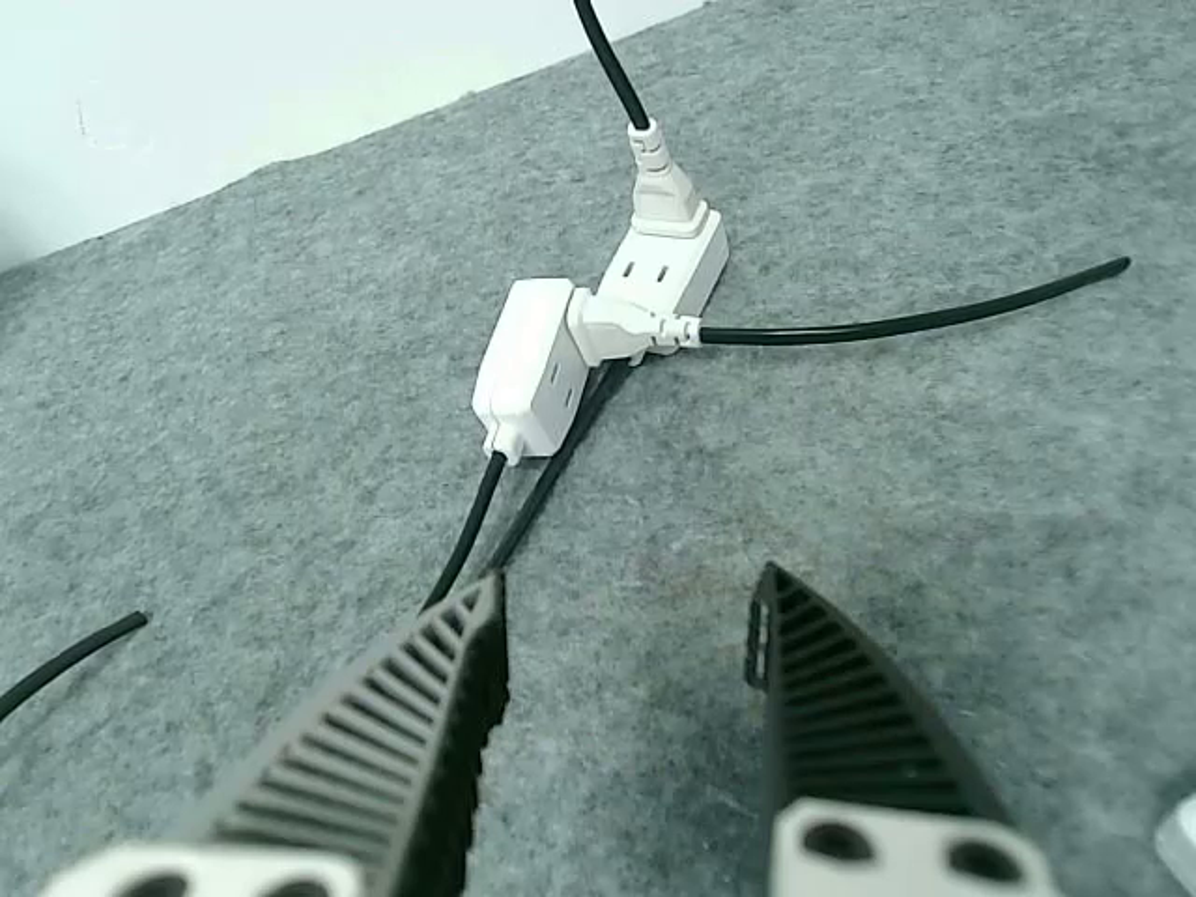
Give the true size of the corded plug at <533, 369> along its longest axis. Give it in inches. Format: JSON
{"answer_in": 2}

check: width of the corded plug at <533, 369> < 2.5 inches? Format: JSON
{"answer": true}

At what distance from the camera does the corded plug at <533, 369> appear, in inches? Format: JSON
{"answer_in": 9}

